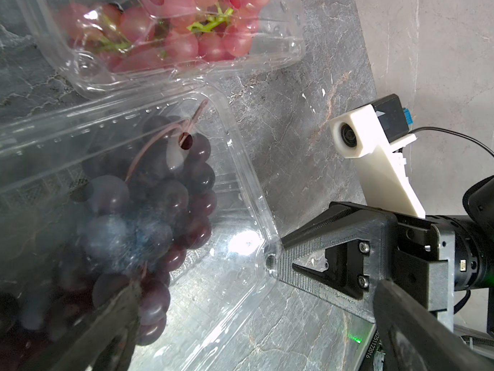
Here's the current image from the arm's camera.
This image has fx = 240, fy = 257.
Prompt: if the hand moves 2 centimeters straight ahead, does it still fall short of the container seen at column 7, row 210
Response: yes

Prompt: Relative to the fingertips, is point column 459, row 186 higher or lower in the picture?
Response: In the picture, point column 459, row 186 appears higher than the fingertips.

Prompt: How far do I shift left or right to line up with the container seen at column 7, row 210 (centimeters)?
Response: Roughly 12.6 centimeters left for the container seen at column 7, row 210.

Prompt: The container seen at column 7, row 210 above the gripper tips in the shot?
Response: Yes.

